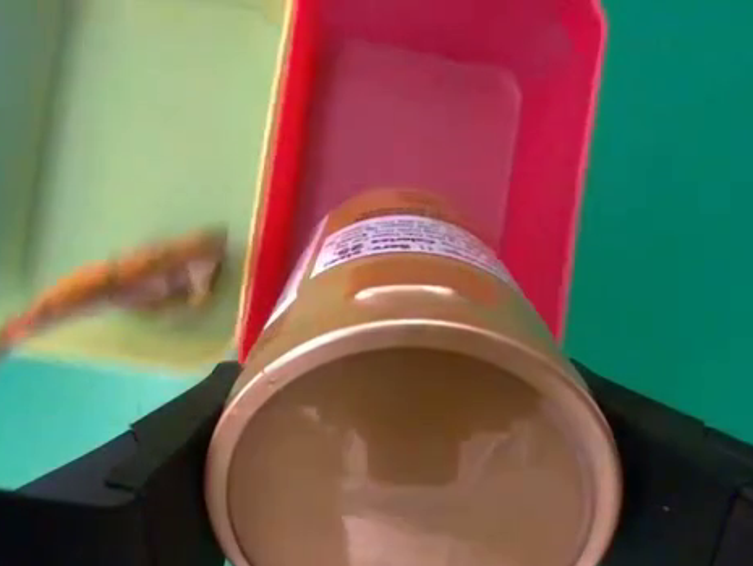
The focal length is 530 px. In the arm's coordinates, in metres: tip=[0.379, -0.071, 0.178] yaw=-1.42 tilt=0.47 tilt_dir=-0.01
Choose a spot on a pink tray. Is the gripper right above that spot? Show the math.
Pink tray: pixel (472, 98)
Going straight down, the gripper lands at: (395, 390)
Offset right in the image: about 0.060 m
Offset up in the image: about 0.129 m
Image right, in the arm's axes = (cos(yaw), sin(yaw)) = (cos(-1.42), sin(-1.42)) = (0.150, -0.989)
Image up, in the arm's axes = (-sin(yaw), cos(yaw)) = (0.989, 0.150)
Move = offset right * image right + offset up * image up = 0.060 * (0.150, -0.989) + 0.129 * (0.989, 0.150) = (0.137, -0.040) m
Goal = tip + move = (0.379, -0.071) + (0.137, -0.040) = (0.516, -0.111) m
Distance to move = sqrt(0.137^2 + (-0.040)^2) = 0.143 m
Lined up (within 0.02 m)? 0.143 >= 0.02, so no
